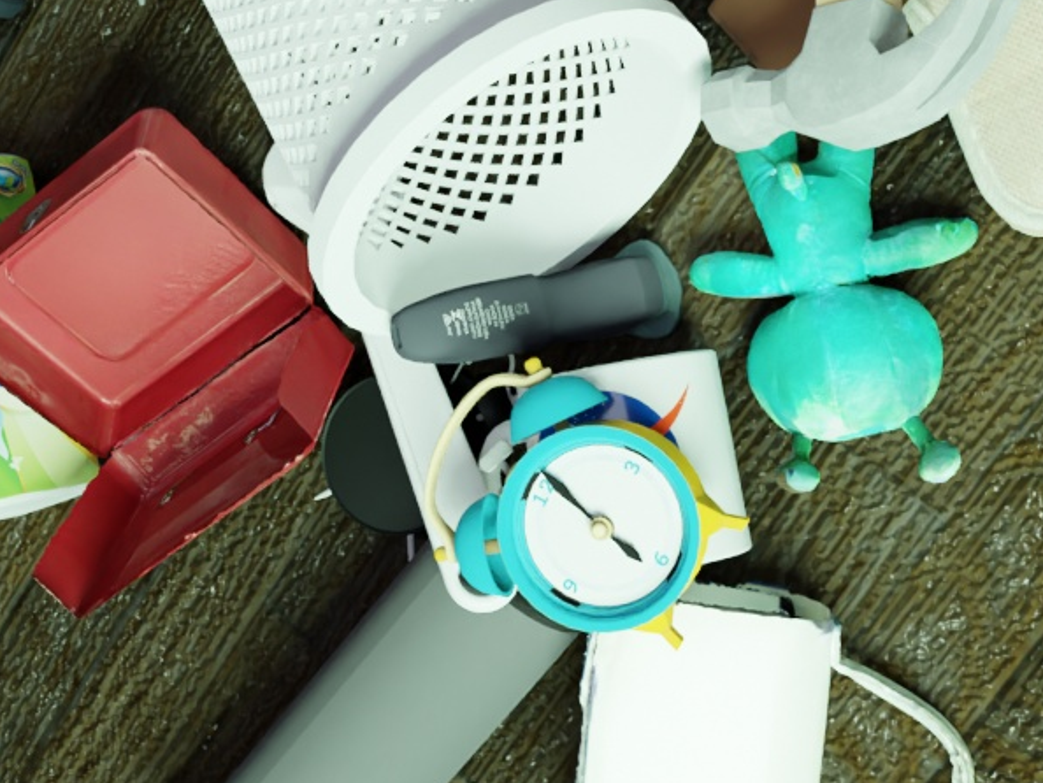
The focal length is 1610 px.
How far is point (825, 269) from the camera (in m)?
0.673
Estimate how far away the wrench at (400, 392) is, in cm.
76.0
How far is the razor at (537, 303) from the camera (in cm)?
73.3
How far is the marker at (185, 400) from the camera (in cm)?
86.1
